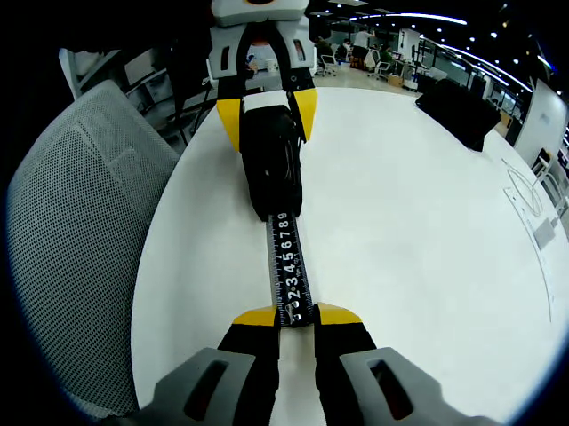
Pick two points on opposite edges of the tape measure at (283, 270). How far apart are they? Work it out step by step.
True span ≈ 2.4 cm
Endpoints: (271, 273), (304, 267)
Span in pixels = √((304 − 271)² + (273 − 267)²) = 34 px
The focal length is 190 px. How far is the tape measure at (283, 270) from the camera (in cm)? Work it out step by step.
Depth = focal length × true span / span in pixels = 190 × 2.4 / 34 = 13.4 cm
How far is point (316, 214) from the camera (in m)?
0.17
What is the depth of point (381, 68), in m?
3.18
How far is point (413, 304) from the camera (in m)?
0.12
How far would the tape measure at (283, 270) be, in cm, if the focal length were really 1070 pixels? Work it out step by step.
Depth = focal length × true span / span in pixels = 1070 × 2.4 / 34 = 75.5 cm
